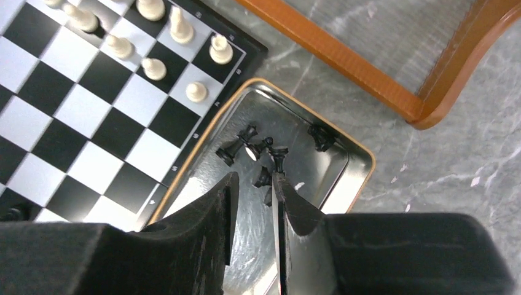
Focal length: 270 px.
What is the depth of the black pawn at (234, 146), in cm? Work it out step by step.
Real span ≈ 3.9 cm
Edge pixels: (222, 159), (255, 126)
Apparent span = √((255 − 222)² + (159 − 126)²) = 47 px
Depth = focal length × real span ÷ apparent span = 270 × 3.9 ÷ 47 = 22.4 cm
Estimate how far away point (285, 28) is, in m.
0.213
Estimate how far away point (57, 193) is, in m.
0.209
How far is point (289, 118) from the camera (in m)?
0.240
